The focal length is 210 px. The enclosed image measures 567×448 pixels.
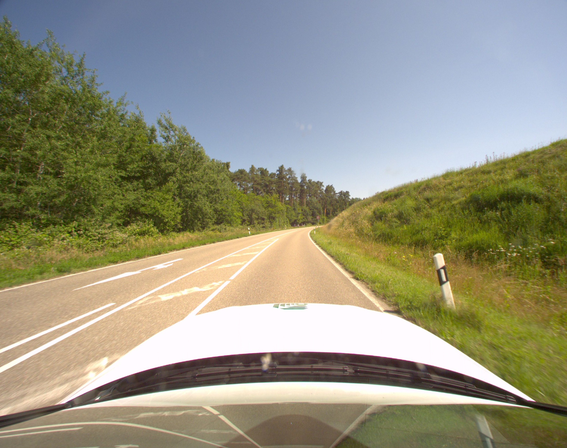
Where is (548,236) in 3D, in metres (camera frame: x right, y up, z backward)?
(10.18, -0.54, -8.26)

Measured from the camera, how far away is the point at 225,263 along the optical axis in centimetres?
828

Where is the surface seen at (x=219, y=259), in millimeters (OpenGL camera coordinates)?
(-2985, -1588, -9291)

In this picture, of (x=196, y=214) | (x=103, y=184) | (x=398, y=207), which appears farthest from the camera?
(x=196, y=214)

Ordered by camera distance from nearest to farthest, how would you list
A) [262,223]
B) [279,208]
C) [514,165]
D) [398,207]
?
[514,165] → [398,207] → [262,223] → [279,208]

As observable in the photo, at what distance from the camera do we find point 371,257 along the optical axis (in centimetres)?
939

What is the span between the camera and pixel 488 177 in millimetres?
14528

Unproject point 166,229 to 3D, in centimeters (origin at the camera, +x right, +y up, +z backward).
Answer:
(-1144, -60, -2004)

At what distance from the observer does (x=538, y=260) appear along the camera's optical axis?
7.70m

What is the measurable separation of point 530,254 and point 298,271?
9033 millimetres

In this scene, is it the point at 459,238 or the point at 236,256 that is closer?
the point at 236,256

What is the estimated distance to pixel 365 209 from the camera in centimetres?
2858

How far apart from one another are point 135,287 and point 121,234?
41.4ft

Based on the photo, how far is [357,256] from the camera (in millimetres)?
8876

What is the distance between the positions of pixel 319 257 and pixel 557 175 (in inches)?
498

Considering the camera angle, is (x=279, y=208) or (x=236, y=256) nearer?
(x=236, y=256)

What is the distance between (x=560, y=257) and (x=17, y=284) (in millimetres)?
16308

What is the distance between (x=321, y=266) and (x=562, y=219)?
9889mm

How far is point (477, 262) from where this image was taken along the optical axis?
9.45 metres

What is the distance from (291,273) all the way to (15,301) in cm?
614

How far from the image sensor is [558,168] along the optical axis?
11091 millimetres

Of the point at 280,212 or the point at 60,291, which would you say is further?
the point at 280,212

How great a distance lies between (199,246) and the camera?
590 inches
